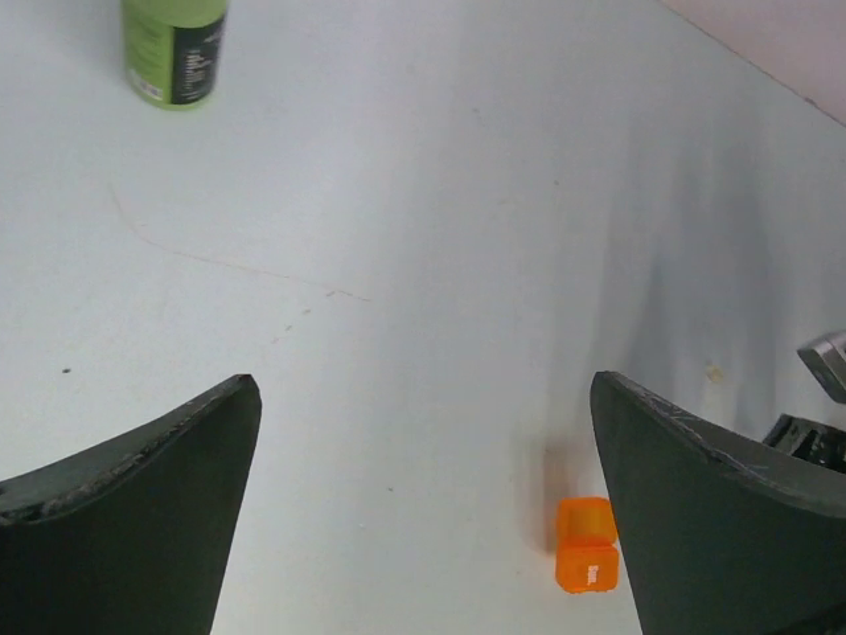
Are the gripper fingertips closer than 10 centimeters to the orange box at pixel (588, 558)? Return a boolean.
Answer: False
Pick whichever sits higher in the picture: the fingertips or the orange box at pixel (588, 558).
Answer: The fingertips
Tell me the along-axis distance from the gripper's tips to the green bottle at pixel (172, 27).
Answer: 202 millimeters
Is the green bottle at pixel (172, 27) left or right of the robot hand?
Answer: Left
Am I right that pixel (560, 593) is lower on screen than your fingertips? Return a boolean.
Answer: True
